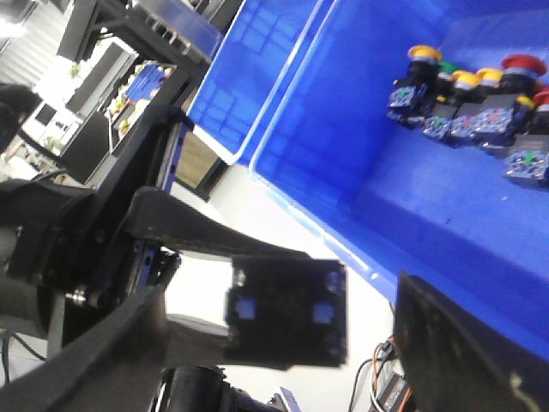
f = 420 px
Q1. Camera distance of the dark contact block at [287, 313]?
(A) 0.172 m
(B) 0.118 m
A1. B

